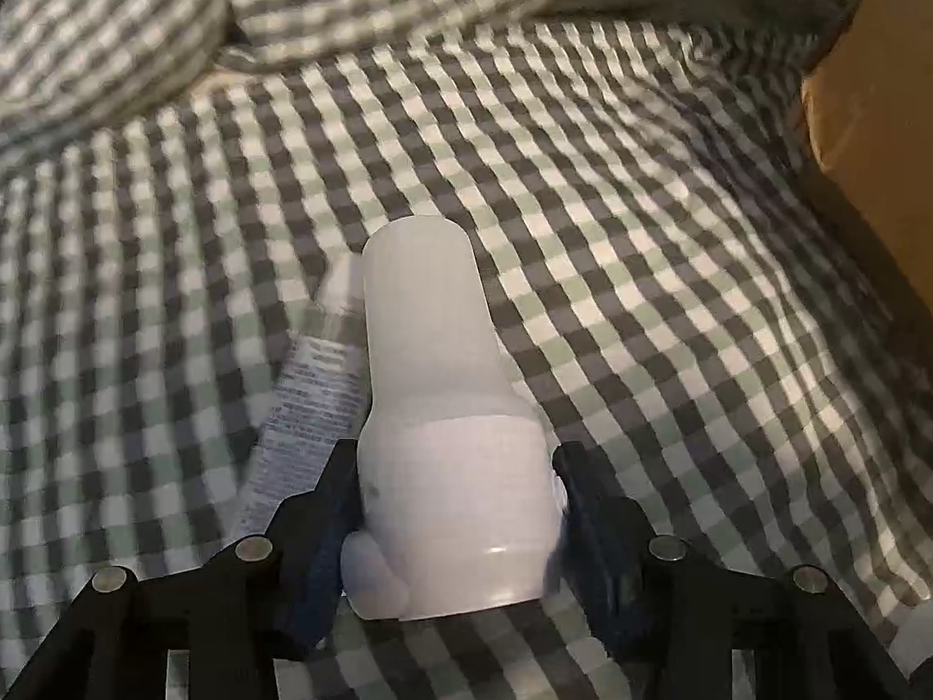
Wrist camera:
<question>What's the white plastic bottle's width in centimetres? Leave out the unit.</question>
<answer>3.7</answer>
<question>Ranking the white plastic bottle and the white tube by distance from the camera, which comes out farther?</question>
<answer>white tube</answer>
